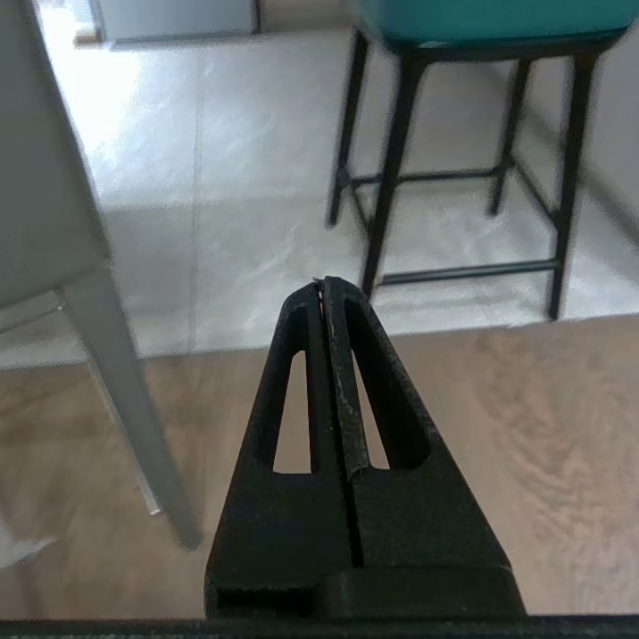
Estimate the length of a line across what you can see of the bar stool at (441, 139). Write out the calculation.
True span: about 46.8 cm
Opposite edges: (341, 127), (580, 156)
Apparent span = sqrt((580 - 341)^2 + (156 - 127)^2) = 241 px
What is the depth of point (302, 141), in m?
1.72
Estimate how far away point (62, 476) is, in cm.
95.7
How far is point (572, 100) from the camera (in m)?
0.88
